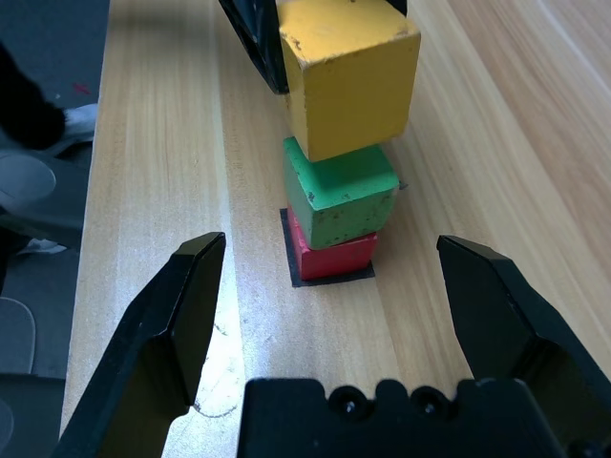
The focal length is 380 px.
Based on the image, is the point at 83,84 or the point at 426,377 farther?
the point at 83,84

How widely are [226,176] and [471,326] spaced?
7.59 inches

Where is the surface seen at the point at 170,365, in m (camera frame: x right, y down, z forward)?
(-0.029, 0.030, 0.081)

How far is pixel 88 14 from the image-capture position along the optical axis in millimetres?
1508

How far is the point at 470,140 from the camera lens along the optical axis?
282mm

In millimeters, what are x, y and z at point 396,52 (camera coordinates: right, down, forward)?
(30, -56, 121)

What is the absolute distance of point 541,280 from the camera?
0.226m

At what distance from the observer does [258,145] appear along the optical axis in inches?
10.77

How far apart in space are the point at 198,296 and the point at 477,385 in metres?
0.066

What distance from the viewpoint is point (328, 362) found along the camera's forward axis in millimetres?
201

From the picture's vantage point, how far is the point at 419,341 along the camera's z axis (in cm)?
20.7

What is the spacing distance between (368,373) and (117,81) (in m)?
0.286

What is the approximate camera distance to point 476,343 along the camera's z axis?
0.338 feet

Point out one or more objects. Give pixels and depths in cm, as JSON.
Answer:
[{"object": "red block", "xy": [334, 255], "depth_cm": 20.2}, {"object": "yellow block", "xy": [359, 96], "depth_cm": 12.8}, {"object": "green block", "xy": [348, 206], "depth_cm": 16.5}]

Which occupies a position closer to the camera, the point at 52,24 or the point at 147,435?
the point at 147,435

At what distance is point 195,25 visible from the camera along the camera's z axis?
13.29 inches

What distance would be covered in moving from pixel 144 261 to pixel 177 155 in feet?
0.272

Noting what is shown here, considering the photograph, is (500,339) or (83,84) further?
(83,84)
